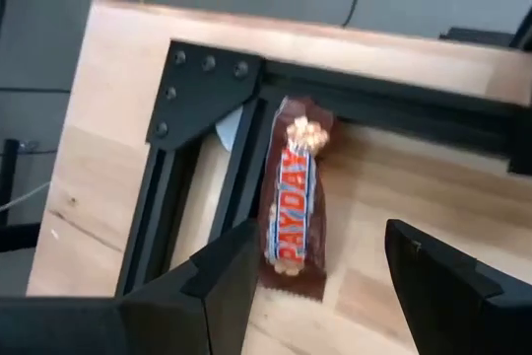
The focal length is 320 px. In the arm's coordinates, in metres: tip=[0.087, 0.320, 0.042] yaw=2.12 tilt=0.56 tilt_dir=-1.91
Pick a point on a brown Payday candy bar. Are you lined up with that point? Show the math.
Brown Payday candy bar: at (296, 201)
Spot straight below the gripper: (356, 226)
Offset right in the image ≈ -0.020 m
Offset up in the image ≈ 0.013 m
Image right, in the arm's axes = (cos(yaw), sin(yaw)) = (cos(2.12), sin(2.12)) = (-0.522, 0.853)
Image up, in the arm's axes = (-sin(yaw), cos(yaw)) = (-0.853, -0.522)
Move = offset right × image right + offset up × image up = -0.020 × (-0.522, 0.853) + 0.013 × (-0.853, -0.522) = (-0.001, -0.024) m
Target = tip + move = (0.087, 0.320) + (-0.001, -0.024) = (0.086, 0.296) m
Length of the move = √((-0.001)² + (-0.024)²) = 0.024 m
Lined up (within 0.02 m)? 0.024 ≥ 0.02, so no
